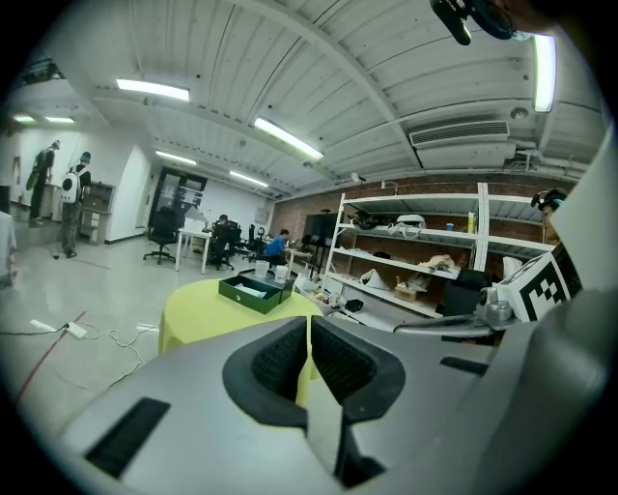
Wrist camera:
Looking at this photo, what's the depth of the spot at pixel <324, 161>?
[A] 3.32 m [B] 6.53 m
Answer:
A
Along the viewing direction, how far away is the spot at pixel <370, 233>?
[A] 2.60 m [B] 5.34 m [C] 22.58 m [D] 10.98 m
Answer:
A
What depth would a depth sensor at the camera report for the spot at pixel <204, 334>?
[A] 0.31 m [B] 2.18 m [C] 0.60 m [D] 1.14 m
Answer:
A
The spot at pixel <327, 152> is how far from the camera?
[A] 1.76 m [B] 2.90 m
Answer:
B
Need the camera-distance difference: the spot at pixel <305, 112> minus the spot at pixel <218, 313>.
[A] 1.46 m [B] 0.52 m [C] 0.87 m [D] 2.45 m
Answer:
A
how about the spot at pixel <399, 316>, is it farther than 1 m from the camera
[A] Yes [B] No
Answer:
A
